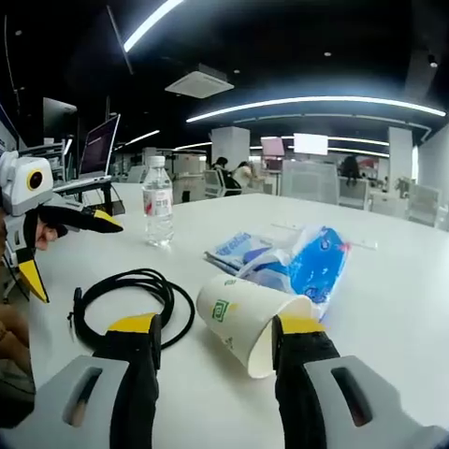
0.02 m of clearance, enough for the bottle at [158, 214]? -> No
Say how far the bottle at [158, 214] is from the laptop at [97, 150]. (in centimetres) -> Roughly 57.3 cm in a straight line.
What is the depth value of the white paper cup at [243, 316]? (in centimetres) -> Its depth is about 11.4 cm.
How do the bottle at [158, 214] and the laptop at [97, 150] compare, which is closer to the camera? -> The bottle, by the look of it.
